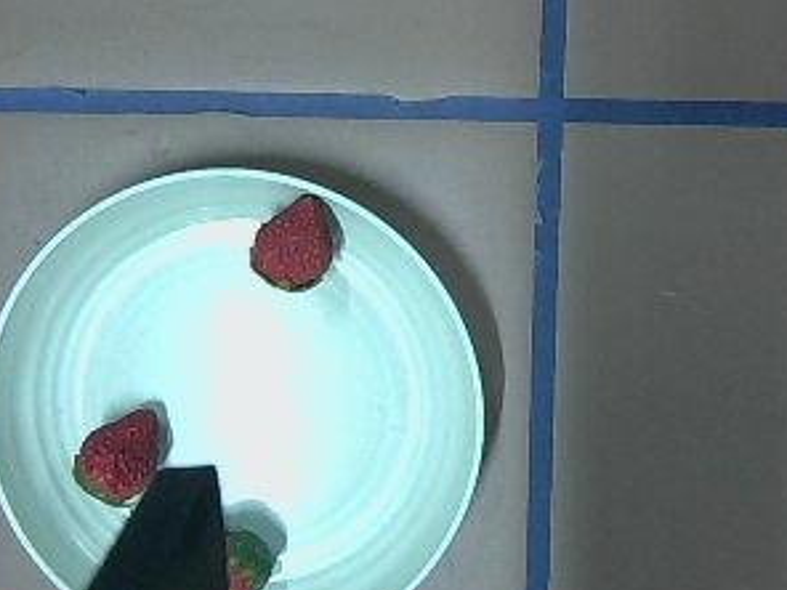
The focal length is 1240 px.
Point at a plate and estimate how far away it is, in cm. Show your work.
Pixel: (333, 397)
Edges: (0, 315), (468, 497)
Span in pixels = sqrt((468 - 0)^2 + (497 - 315)^2) = 502 px
True span: about 19.7 cm
Distance from the camera = focal length * true span / span in pixels = 1240 * 19.7 / 502 = 48.7 cm
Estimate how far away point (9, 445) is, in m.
0.496
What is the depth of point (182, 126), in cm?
49.7
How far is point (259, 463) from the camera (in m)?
0.507
